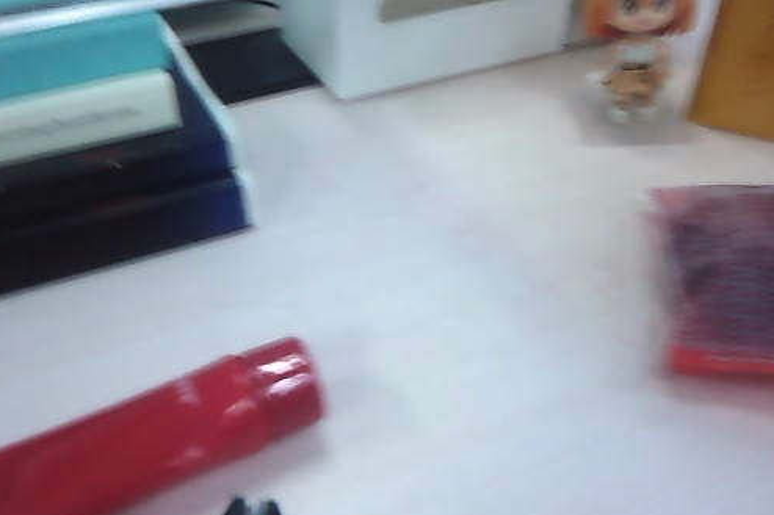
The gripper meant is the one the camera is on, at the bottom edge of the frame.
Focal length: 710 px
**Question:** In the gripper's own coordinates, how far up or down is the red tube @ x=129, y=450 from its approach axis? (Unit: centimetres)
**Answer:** Down: 9.1 cm.

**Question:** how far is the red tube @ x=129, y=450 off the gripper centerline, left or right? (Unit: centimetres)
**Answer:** Left: 5.3 cm.

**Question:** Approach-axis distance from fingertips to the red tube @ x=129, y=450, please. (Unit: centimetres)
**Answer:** Approximately 9.8 cm.

